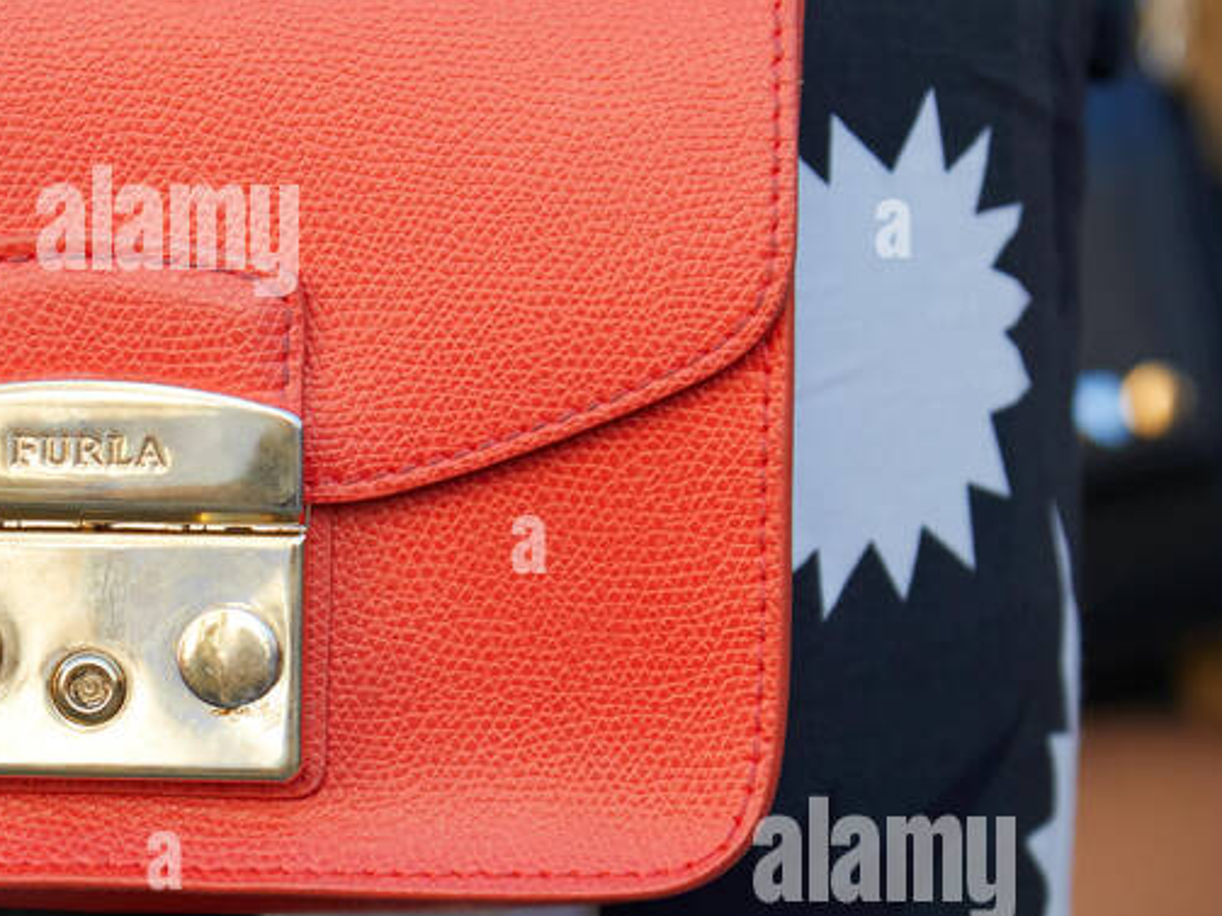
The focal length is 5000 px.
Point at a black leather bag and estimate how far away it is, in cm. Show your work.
Pixel: (1164, 409)
Edge pixels: (1150, 78), (1164, 693)
Apparent size = √((1164 - 1150)² + (693 - 78)²) = 615 px
True size ≈ 10.3 cm
Depth = focal length × true size / apparent size = 5000 × 10.3 / 615 = 83.7 cm
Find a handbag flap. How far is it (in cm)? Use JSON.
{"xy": [81, 78], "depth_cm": 60.5}
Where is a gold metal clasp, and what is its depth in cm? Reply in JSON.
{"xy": [91, 581], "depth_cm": 60.3}
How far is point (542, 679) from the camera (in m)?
0.602
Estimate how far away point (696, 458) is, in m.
0.601
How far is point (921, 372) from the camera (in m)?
0.630
